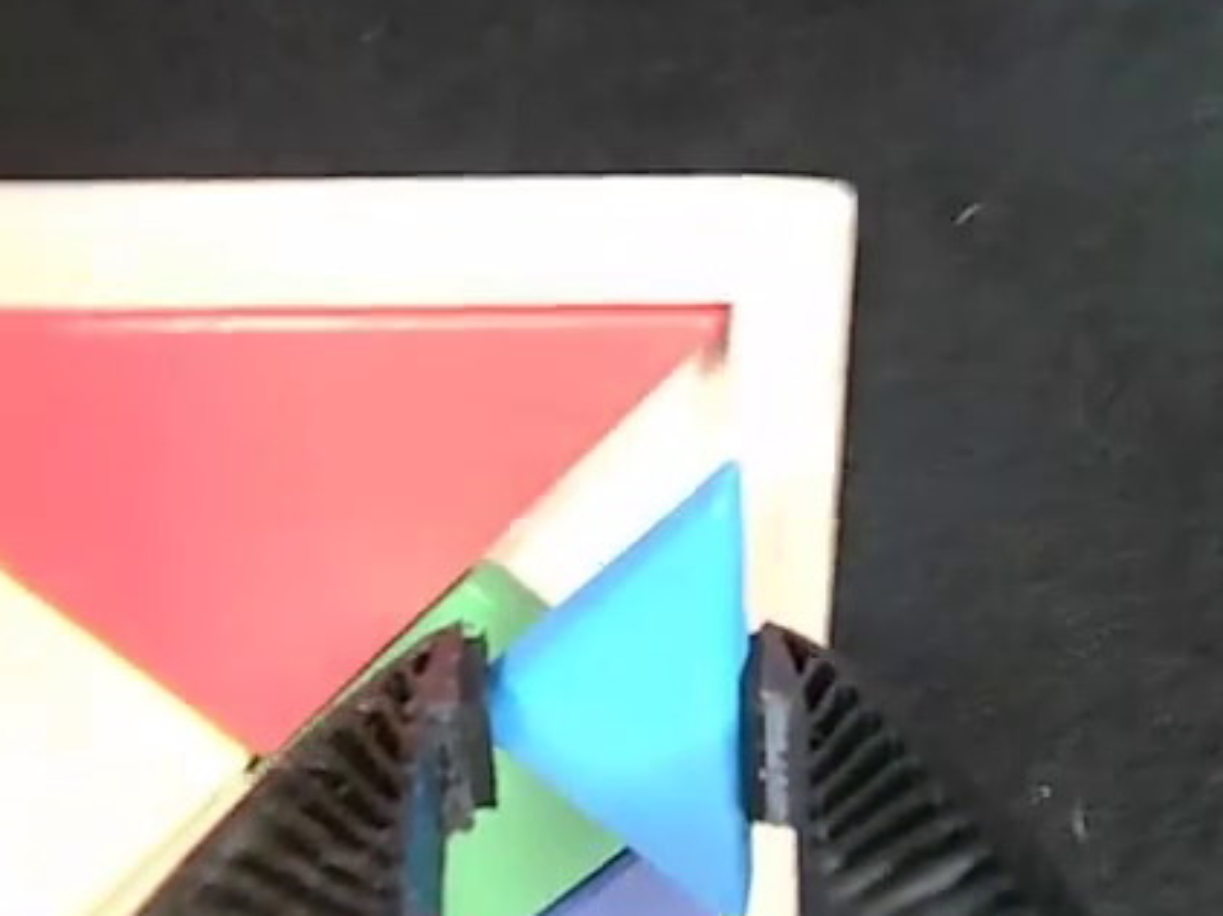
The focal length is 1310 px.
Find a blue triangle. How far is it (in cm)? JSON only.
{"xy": [615, 700], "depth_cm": 11.9}
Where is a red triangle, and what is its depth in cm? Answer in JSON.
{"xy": [241, 491], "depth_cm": 13.0}
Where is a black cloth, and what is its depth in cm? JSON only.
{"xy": [1221, 126], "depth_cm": 12.7}
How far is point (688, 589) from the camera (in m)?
0.12
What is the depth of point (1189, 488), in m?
0.14
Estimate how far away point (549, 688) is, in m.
0.12
